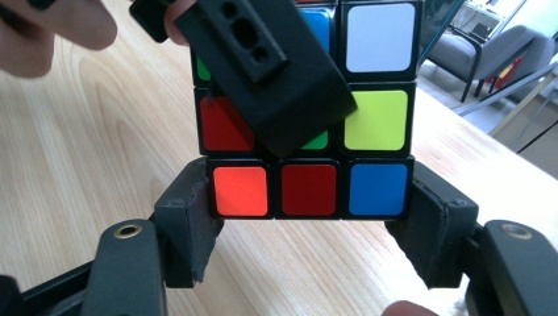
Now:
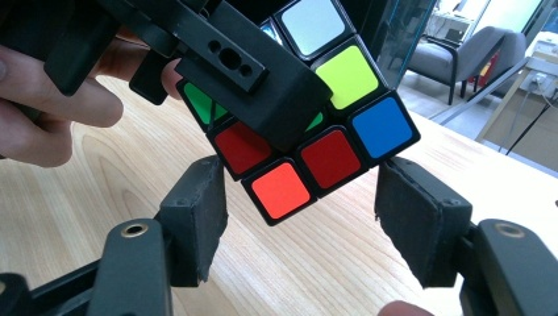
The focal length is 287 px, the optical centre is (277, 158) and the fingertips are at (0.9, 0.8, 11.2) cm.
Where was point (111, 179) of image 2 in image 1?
[107, 109]
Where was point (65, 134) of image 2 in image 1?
[45, 45]
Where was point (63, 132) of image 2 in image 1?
[43, 41]
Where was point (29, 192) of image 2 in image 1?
[16, 111]
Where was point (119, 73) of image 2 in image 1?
out of view
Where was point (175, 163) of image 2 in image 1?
[178, 104]
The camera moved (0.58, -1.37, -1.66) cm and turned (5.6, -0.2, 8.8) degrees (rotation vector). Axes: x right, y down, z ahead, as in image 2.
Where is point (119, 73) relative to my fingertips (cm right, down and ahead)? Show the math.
In image 1: out of view, so can't triangulate
Depth ≈ 14.2 cm
Right of the camera = (x - centre x) · depth / focal length = (119 - 277) · 14.2 / 287 = -7.8 cm
Down from the camera = (y - centre y) · depth / focal length = (73 - 158) · 14.2 / 287 = -4.2 cm
From the fingertips = (right, down, depth) - fingertips = (-7.8, -4.2, 14.2) - (0.9, 0.8, 11.2) = (-8.7, -5.0, 3.0) cm
If I closed now, would that point be between the fingertips? no
